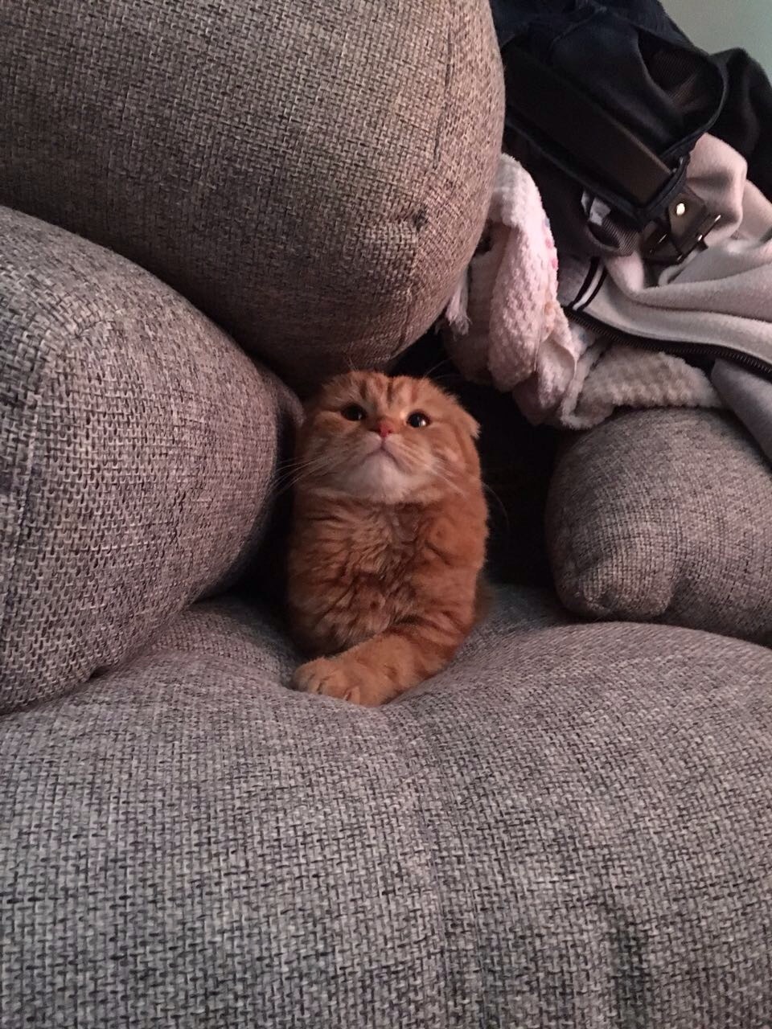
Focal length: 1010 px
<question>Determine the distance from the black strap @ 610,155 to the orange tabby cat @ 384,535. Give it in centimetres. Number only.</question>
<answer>36.7</answer>
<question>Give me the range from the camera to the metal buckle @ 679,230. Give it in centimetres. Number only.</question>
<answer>88.7</answer>
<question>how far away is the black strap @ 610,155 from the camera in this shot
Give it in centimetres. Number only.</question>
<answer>82.6</answer>
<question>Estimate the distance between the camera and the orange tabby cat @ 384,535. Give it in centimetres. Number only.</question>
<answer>75.2</answer>
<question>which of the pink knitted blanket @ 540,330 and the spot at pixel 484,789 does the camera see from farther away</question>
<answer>pink knitted blanket @ 540,330</answer>
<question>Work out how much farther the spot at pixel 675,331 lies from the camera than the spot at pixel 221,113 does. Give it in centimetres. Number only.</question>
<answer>27.1</answer>
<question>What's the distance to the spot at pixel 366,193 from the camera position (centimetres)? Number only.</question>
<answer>60.4</answer>
